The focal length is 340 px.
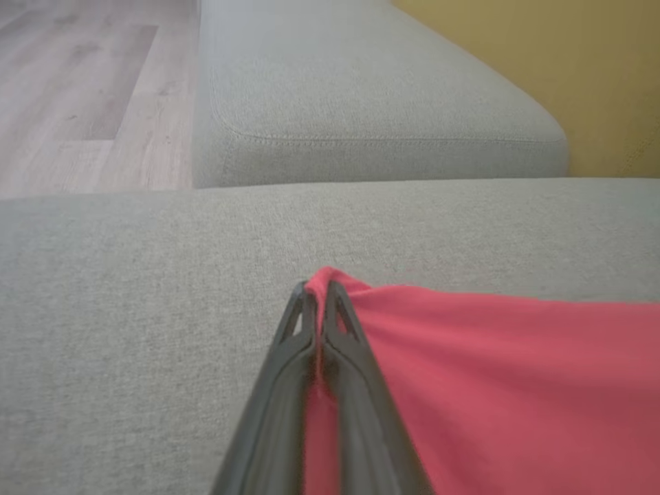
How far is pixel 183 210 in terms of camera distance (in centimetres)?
22.6

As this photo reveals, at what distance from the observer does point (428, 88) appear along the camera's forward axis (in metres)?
0.49

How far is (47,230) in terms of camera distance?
0.651 feet

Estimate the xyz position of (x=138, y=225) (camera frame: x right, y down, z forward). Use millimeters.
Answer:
(-122, -14, 209)

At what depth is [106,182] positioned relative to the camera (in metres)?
0.79

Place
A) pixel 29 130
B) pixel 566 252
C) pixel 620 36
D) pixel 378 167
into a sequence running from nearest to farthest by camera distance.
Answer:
pixel 566 252 < pixel 378 167 < pixel 620 36 < pixel 29 130

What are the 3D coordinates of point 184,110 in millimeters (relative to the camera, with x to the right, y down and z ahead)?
(-479, -453, 1100)

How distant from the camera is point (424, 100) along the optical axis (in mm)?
465

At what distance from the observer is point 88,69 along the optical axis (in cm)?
124.5

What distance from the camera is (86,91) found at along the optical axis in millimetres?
1116

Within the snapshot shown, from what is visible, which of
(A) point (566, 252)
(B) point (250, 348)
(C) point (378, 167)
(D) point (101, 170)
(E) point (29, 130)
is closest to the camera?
(B) point (250, 348)

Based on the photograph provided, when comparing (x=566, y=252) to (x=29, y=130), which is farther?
(x=29, y=130)

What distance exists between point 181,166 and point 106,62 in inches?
33.69

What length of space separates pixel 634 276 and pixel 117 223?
13.35 inches

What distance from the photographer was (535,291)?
199 millimetres

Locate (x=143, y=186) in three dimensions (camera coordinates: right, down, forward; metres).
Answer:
(-0.453, -0.148, 0.799)

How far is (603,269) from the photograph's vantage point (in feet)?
0.73

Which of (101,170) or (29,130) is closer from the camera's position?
(101,170)

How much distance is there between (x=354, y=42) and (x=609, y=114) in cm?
41.2

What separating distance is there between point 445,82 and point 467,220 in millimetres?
346

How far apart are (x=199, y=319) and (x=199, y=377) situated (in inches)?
1.22

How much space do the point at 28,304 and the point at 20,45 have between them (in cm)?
188.8

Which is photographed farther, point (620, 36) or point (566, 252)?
point (620, 36)
